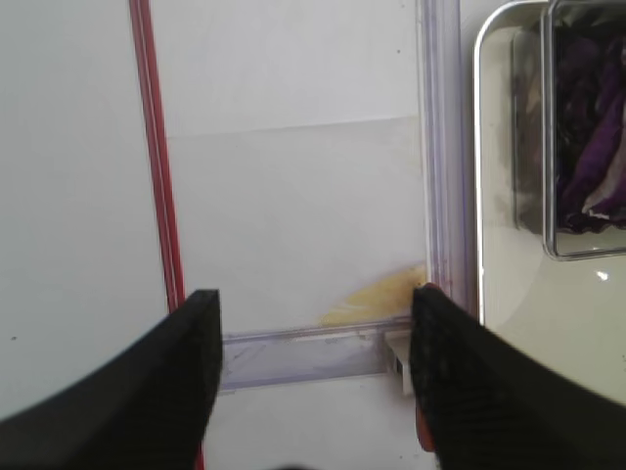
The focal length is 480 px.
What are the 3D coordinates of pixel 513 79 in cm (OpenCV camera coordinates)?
(11.8, -7.9, 28.7)

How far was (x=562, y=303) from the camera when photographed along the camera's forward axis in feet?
1.028

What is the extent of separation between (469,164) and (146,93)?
0.197 metres

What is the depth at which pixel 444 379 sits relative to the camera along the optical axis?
9.6 centimetres

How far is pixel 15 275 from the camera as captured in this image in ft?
0.950

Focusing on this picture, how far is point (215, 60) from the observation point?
277mm

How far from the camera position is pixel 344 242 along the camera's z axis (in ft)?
0.983

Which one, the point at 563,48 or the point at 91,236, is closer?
the point at 563,48

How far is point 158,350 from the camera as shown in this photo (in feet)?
0.284

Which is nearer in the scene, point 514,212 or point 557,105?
point 557,105

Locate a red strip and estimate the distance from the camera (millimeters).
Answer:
[157,175], 285 millimeters

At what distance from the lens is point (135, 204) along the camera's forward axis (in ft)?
0.943

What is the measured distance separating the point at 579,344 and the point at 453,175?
14.2cm

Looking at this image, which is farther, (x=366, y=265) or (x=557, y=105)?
(x=366, y=265)

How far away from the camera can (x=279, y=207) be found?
29.3 centimetres

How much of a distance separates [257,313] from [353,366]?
0.072 m

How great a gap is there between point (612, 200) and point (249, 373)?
237 mm

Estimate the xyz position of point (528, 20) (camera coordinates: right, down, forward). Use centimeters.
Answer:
(12.1, -10.8, 27.1)
